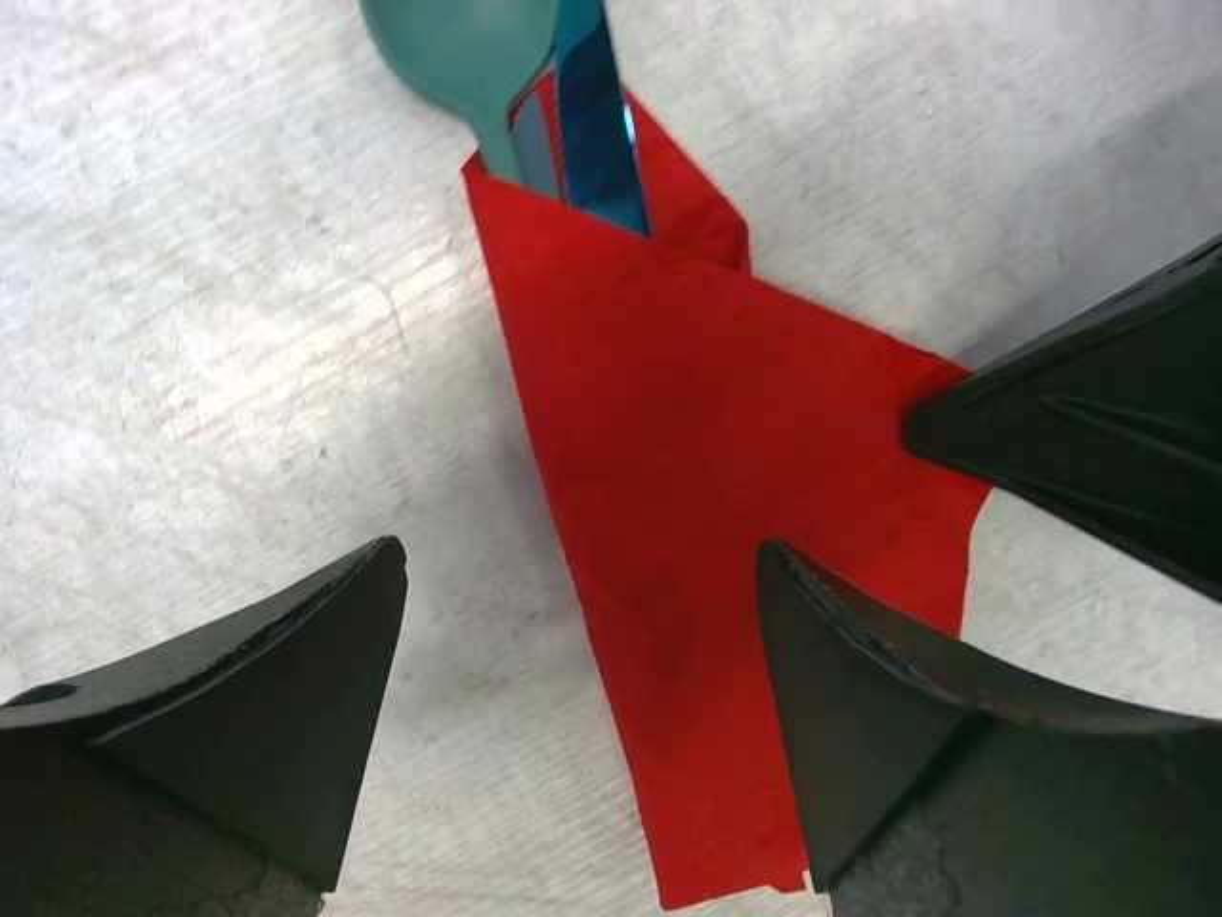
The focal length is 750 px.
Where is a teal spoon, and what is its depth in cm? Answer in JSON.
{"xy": [461, 48], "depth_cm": 16.2}
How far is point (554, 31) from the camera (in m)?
0.165
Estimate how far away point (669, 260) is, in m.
0.173
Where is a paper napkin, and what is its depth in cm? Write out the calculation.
Location: (728, 497)
Edge pixels: (560, 534), (899, 438)
Size in the image = √((899 - 560)² + (534 - 438)²) = 352 px
Actual size ≈ 9.0 cm
Distance from the camera = focal length · actual size / size in the image = 750 · 9.0 / 352 = 19.2 cm
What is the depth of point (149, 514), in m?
0.179
